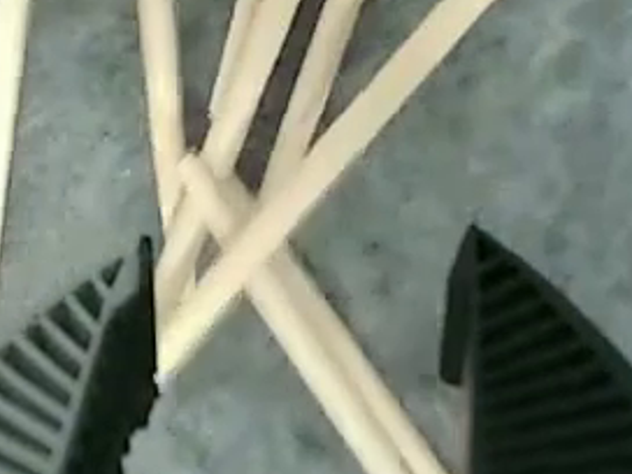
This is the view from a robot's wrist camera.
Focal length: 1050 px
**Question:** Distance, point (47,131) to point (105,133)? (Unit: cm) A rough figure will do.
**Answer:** Roughly 1 cm

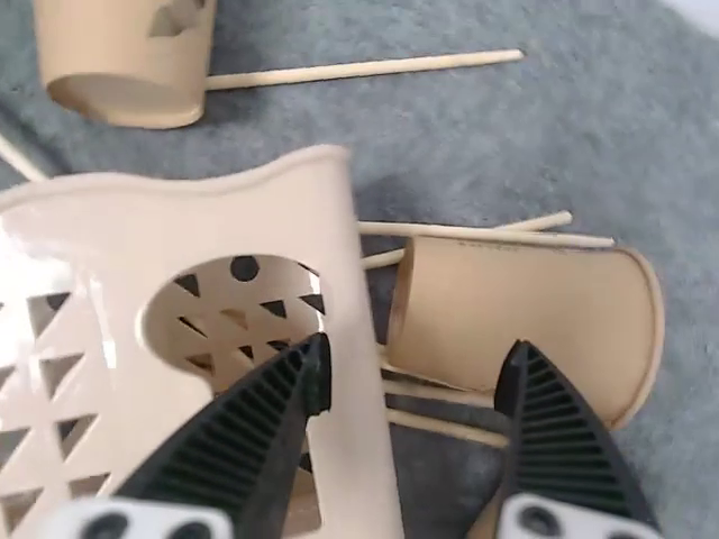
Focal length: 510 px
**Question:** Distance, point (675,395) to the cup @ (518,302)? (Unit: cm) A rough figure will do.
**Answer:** Roughly 13 cm

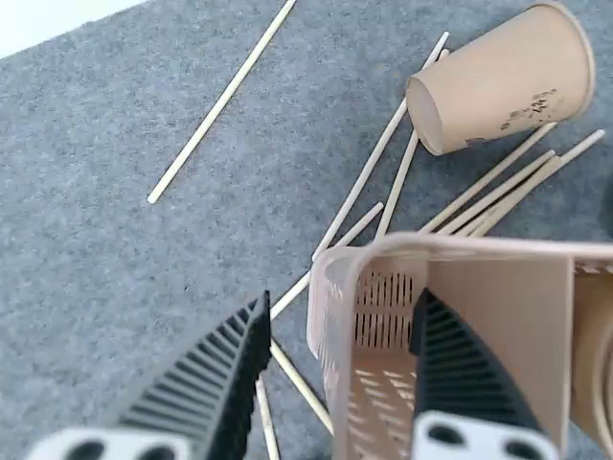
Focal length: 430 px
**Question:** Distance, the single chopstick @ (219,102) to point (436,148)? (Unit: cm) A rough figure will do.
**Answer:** Roughly 16 cm

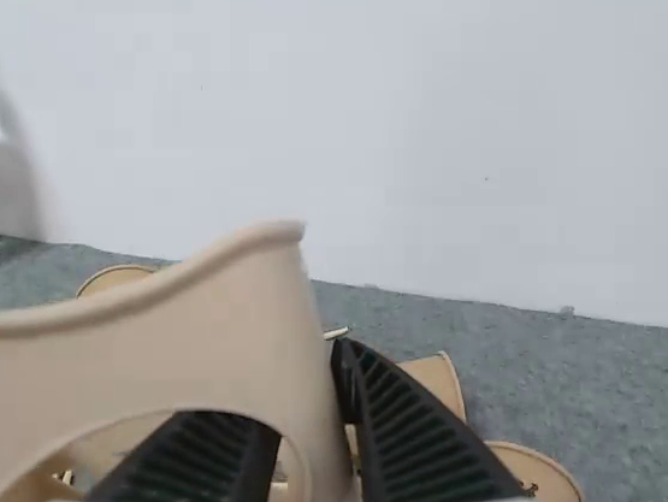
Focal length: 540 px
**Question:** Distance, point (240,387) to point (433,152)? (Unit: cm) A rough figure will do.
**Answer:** Roughly 42 cm

